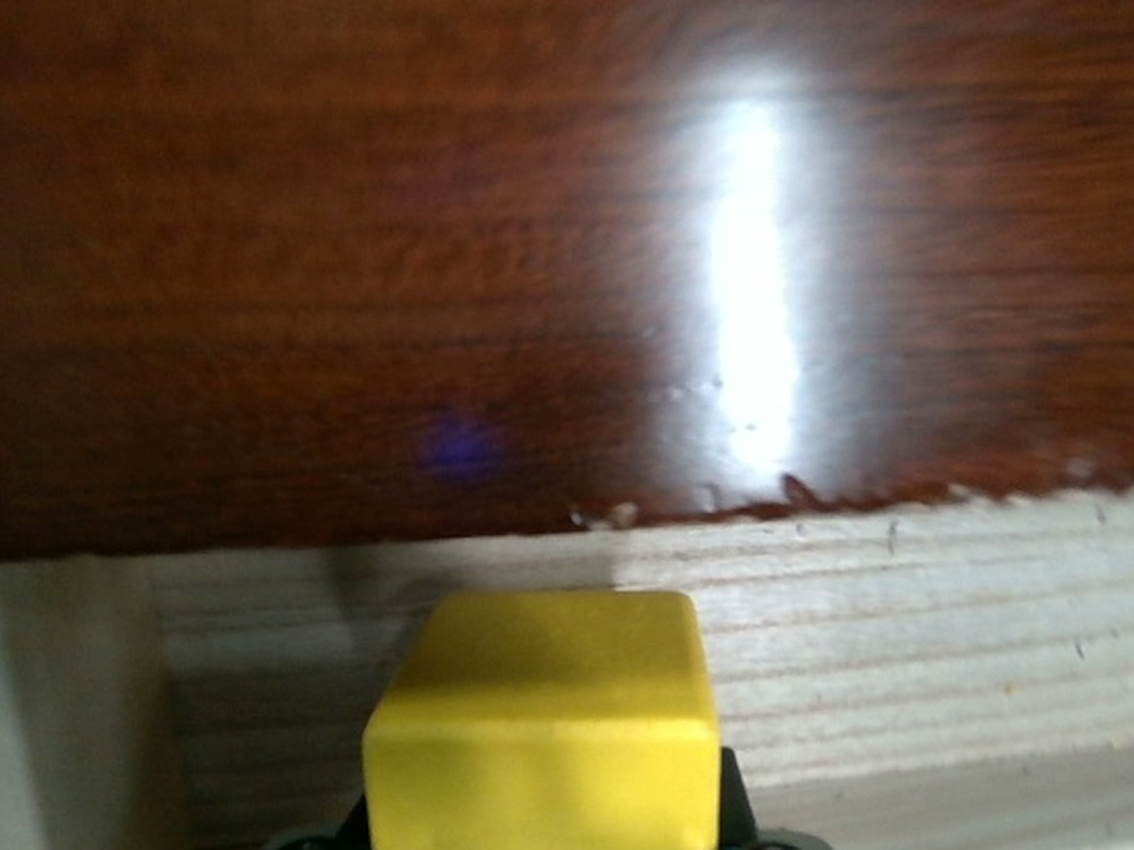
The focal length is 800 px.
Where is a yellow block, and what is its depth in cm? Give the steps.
Pixel: (541, 743)
Edge pixels: (367, 792), (717, 792)
Apparent span = 717 - 367 = 350 px
Real span ~ 5.0 cm
Depth = focal length * real span / apparent span = 800 * 5.0 / 350 = 11.4 cm
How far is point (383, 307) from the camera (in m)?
0.089
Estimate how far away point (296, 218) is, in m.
0.086
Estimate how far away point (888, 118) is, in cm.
9.2
